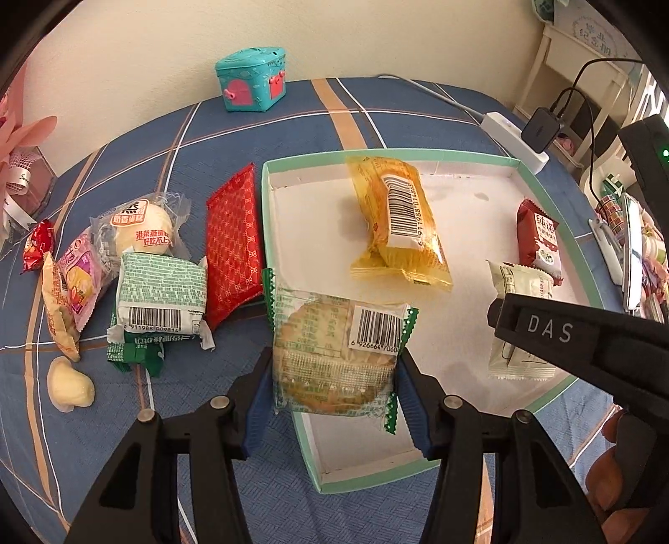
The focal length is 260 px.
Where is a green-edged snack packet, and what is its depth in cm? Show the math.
Pixel: (338, 348)
Edges: (273, 343), (395, 367)
Apparent size = sqrt((395 - 273)^2 + (367 - 343)^2) = 124 px
True size ≈ 5.1 cm
Distance = focal length * true size / apparent size = 260 * 5.1 / 124 = 10.7 cm
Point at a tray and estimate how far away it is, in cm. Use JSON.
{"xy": [314, 225], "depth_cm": 19.4}
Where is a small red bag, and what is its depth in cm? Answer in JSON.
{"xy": [233, 234], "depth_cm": 16.4}
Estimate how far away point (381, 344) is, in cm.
10.3
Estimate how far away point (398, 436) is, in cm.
13.6
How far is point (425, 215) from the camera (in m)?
0.15
